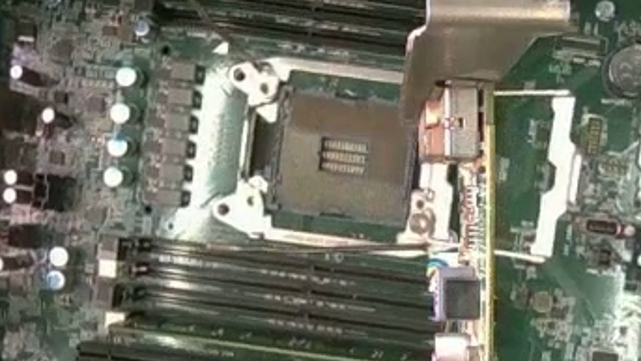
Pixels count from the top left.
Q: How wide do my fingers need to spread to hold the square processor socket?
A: approximately 5.5 cm
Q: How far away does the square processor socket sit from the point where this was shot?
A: approximately 30.6 cm
